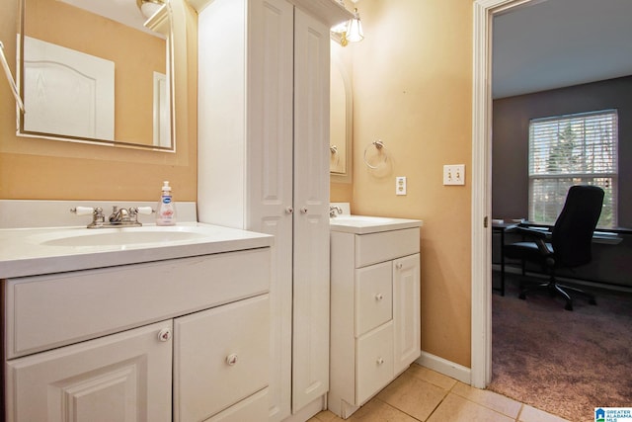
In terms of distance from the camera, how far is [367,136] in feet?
6.58

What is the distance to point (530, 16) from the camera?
227 centimetres

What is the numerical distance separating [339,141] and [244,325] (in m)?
1.43

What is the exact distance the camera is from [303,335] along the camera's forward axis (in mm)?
1237

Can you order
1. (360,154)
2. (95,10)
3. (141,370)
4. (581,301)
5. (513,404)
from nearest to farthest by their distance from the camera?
(141,370), (95,10), (513,404), (360,154), (581,301)

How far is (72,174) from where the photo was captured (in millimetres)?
1034

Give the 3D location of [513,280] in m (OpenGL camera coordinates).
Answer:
(2.43, -0.85, -3.64)

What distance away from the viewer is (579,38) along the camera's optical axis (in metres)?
2.53

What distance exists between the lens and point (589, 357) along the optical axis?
1.86 m

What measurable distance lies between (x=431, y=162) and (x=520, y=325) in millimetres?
1620

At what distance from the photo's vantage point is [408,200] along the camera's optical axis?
5.98 feet

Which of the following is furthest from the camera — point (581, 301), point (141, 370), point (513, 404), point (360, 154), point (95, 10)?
point (581, 301)

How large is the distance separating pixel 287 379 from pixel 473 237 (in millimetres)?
1140

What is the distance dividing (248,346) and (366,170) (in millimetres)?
1452

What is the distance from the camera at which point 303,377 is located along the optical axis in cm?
124

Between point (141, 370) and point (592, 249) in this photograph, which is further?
point (592, 249)

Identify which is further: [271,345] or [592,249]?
[592,249]

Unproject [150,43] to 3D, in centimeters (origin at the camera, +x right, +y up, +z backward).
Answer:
(-67, 68, -121)

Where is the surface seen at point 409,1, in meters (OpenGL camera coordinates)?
(0.56, 1.27, -1.79)

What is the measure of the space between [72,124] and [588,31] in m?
3.58

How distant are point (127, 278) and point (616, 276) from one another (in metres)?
4.53

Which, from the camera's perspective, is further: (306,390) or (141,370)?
(306,390)

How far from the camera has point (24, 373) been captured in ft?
1.75
